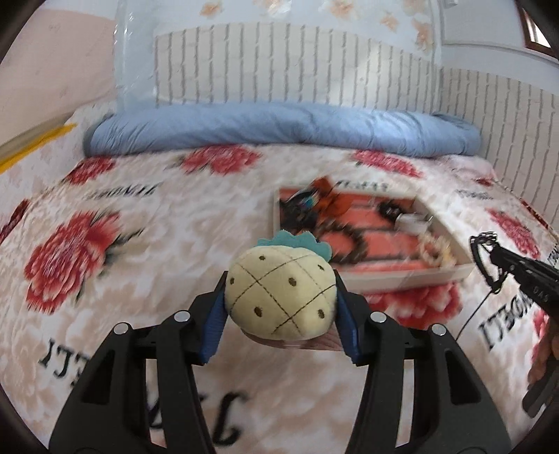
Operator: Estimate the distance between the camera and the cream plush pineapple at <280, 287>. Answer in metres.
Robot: 0.091
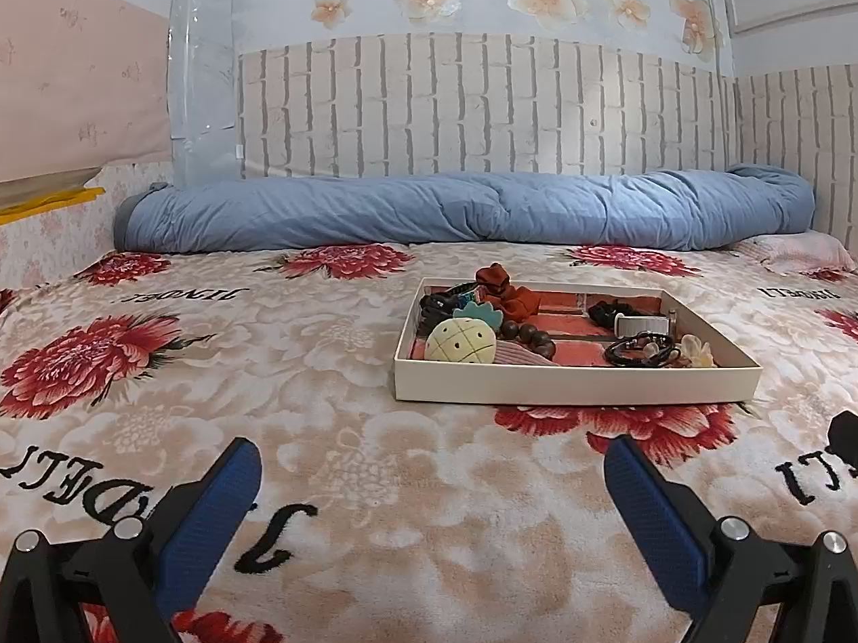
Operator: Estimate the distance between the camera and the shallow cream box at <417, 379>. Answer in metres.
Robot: 0.315
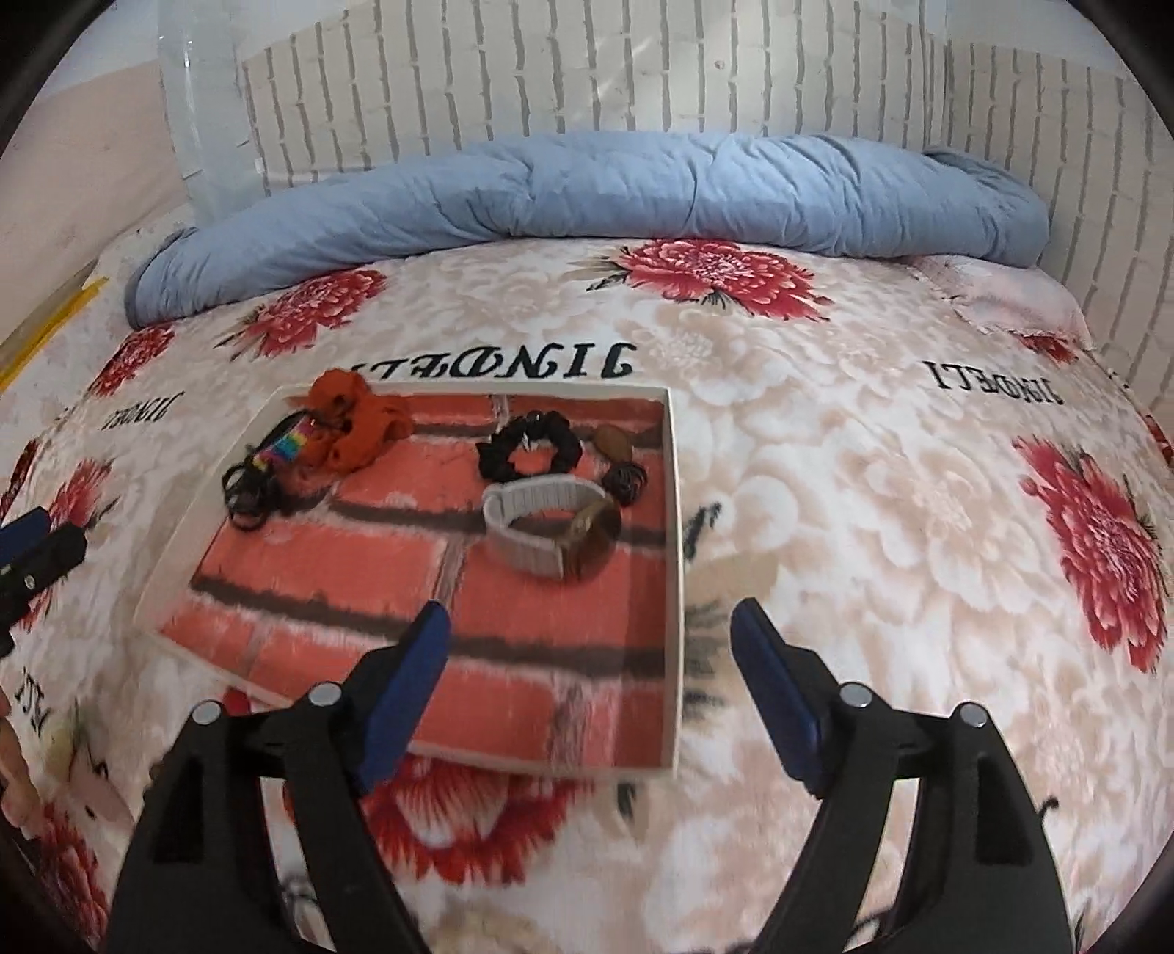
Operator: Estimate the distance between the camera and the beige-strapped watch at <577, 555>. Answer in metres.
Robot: 0.219
